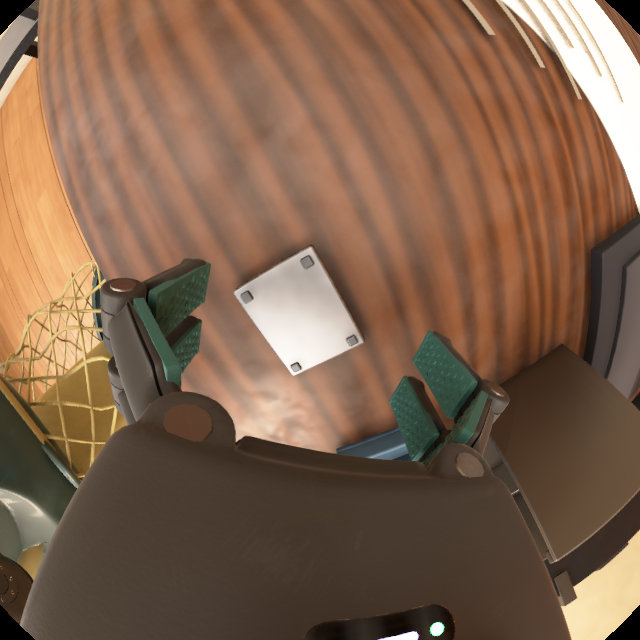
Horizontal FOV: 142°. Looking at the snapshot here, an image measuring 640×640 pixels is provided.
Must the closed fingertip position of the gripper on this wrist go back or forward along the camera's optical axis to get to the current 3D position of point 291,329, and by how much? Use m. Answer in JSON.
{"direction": "forward", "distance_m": 0.037}

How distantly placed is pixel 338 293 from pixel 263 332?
0.06m

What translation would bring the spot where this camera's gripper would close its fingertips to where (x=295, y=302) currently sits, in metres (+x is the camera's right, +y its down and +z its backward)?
(-0.010, -0.022, -0.029)

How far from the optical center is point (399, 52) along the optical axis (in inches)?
3.75

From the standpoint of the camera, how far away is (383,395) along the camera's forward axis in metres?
0.20

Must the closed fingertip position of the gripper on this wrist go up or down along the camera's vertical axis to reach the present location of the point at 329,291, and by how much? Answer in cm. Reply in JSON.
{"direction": "up", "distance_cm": 2.8}

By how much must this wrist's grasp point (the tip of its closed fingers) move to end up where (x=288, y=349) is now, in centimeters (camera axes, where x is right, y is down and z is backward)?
(-1.7, 0.9, -4.3)

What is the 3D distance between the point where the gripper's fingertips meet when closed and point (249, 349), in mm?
70

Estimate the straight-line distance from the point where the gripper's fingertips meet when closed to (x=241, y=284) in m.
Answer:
0.07

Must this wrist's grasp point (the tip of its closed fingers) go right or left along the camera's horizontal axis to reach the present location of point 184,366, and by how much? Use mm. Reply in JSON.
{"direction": "left", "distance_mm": 61}

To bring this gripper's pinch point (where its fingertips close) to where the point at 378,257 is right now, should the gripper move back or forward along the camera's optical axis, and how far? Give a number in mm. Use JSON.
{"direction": "forward", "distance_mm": 26}

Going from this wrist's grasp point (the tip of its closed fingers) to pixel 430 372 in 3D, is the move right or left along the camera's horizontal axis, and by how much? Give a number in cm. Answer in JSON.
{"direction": "right", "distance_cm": 5.8}

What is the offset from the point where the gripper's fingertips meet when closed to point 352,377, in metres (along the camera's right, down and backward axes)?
(0.029, 0.033, -0.063)

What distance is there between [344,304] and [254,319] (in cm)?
5.8

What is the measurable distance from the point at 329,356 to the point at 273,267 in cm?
7.0

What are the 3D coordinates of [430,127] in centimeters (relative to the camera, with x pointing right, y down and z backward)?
(6.9, -12.0, -11.9)

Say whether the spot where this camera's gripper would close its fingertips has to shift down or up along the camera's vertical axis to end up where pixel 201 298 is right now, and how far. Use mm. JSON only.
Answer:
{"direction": "up", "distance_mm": 21}

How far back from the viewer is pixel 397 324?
17.4 cm

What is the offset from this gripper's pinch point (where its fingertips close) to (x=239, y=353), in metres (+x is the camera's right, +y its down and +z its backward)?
(-0.054, 0.013, -0.053)

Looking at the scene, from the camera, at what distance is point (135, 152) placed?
0.12m
